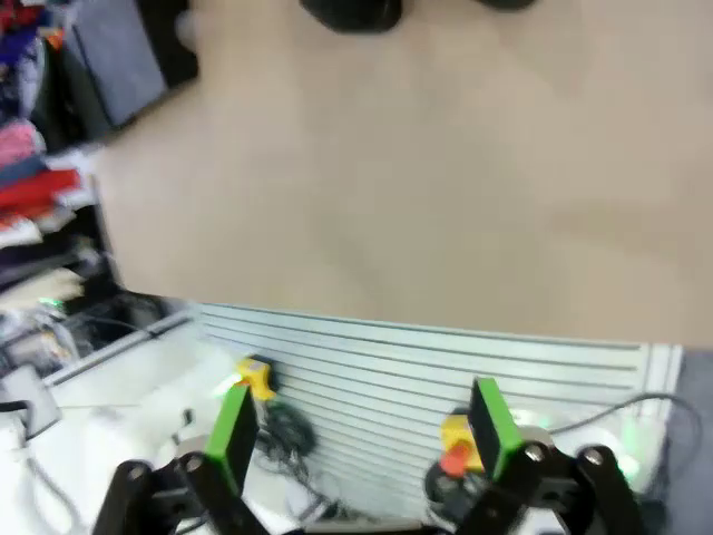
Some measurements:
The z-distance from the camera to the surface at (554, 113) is 29 centimetres.
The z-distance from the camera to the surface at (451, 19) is 31 centimetres.
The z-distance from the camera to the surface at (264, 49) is 43 centimetres.
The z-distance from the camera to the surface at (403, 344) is 64 centimetres.
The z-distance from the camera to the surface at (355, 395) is 75 centimetres.
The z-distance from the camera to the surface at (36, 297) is 146 centimetres.
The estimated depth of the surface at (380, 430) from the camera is 74 centimetres.
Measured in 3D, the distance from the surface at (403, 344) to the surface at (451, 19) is 48 centimetres.
